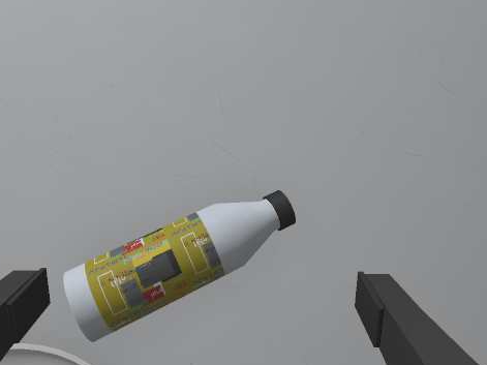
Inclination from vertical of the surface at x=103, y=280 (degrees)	69
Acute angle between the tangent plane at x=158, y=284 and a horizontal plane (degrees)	21
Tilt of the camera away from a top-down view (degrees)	14
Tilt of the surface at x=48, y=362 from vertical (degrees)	68
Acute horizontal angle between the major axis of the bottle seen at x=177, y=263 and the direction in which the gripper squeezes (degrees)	26
